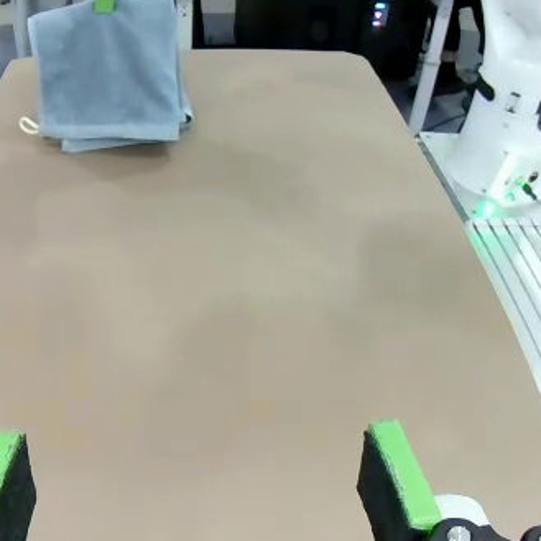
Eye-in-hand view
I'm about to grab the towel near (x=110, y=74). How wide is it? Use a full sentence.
Width-wise, the towel near (x=110, y=74) comes in at 171 mm.

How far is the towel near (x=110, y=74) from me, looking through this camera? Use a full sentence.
In this image, the depth of the towel near (x=110, y=74) is roughly 684 mm.

